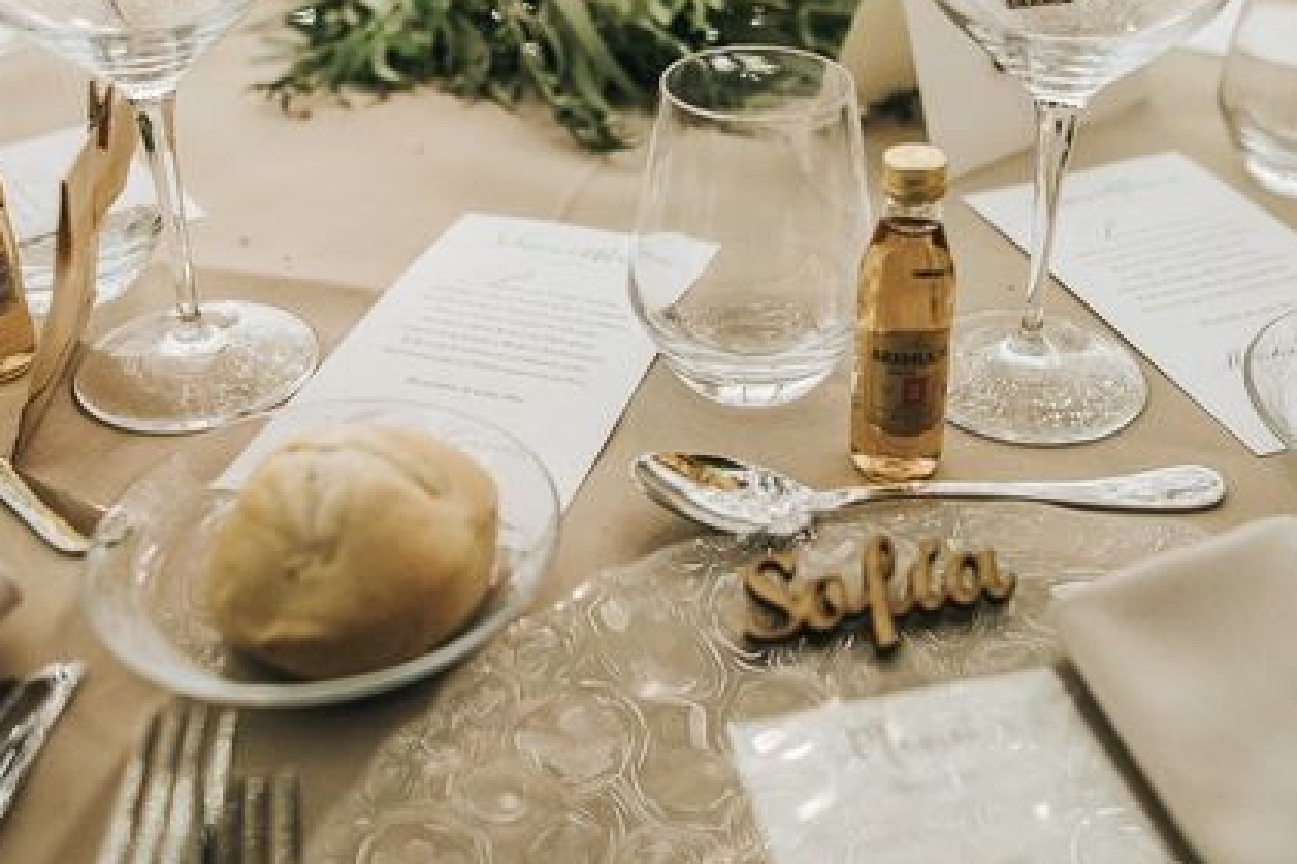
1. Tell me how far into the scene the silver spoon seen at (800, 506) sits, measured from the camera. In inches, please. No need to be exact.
20 in
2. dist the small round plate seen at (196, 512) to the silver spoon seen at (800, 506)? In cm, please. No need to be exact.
16 cm
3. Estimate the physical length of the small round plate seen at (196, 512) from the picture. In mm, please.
118 mm
